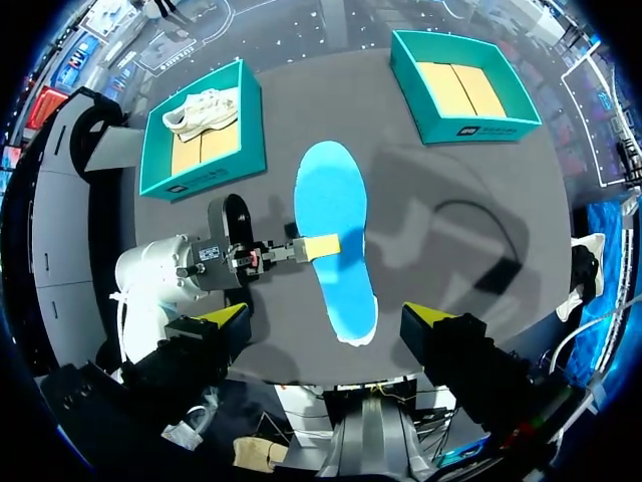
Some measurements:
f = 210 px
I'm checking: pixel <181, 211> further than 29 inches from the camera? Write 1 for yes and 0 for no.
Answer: 0
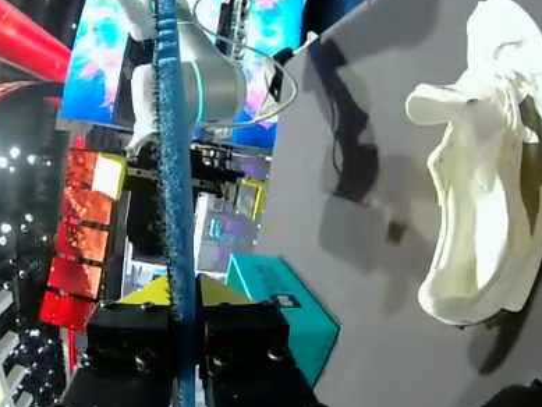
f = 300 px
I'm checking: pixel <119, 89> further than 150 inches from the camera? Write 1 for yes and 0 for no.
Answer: 0
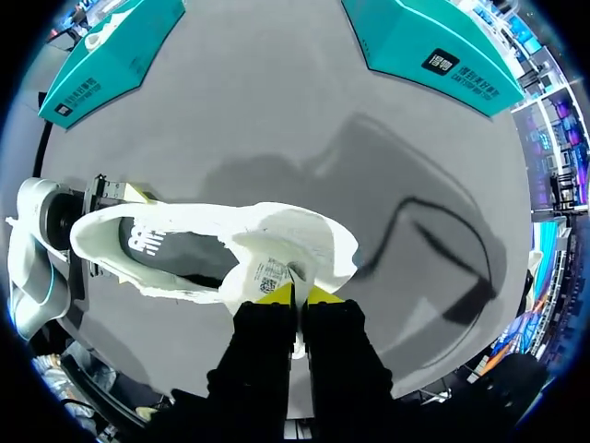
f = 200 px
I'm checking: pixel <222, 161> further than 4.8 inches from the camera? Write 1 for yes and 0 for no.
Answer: 1
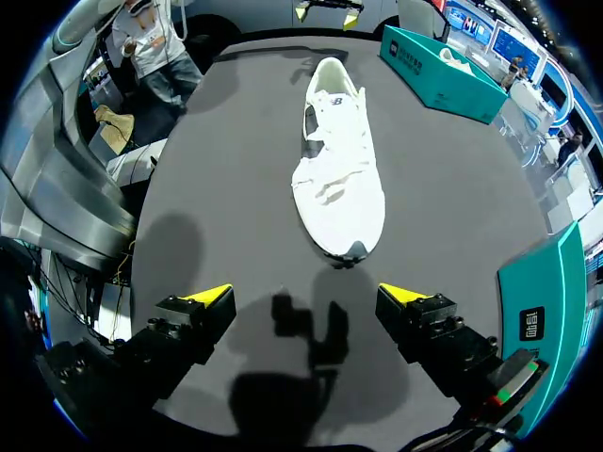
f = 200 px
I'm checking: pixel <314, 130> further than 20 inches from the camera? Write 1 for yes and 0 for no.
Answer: 0
